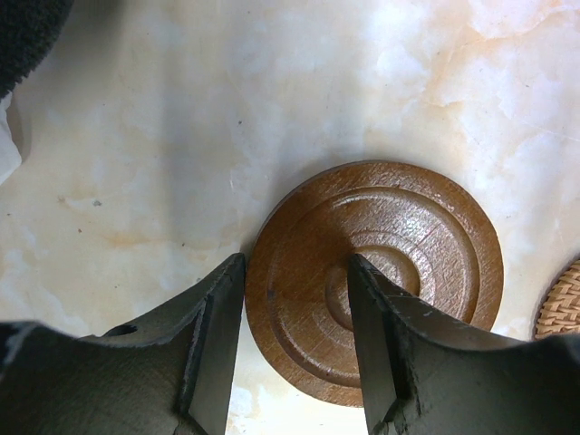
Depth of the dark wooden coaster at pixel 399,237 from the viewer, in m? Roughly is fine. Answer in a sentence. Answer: Measured from the camera, the dark wooden coaster at pixel 399,237 is 0.14 metres away.
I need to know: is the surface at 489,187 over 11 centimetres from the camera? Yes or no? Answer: Yes
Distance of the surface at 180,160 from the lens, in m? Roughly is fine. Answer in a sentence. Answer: Along the camera's viewing axis, the surface at 180,160 is 0.14 metres out.
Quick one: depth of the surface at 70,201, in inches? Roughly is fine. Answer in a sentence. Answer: Measured from the camera, the surface at 70,201 is 6 inches away.
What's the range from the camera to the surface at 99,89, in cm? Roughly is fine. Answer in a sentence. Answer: From where the picture was taken, the surface at 99,89 is about 14 centimetres away.
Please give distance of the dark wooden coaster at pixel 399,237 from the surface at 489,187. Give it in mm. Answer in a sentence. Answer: As the crow flies, the dark wooden coaster at pixel 399,237 to the surface at 489,187 is 47 millimetres.
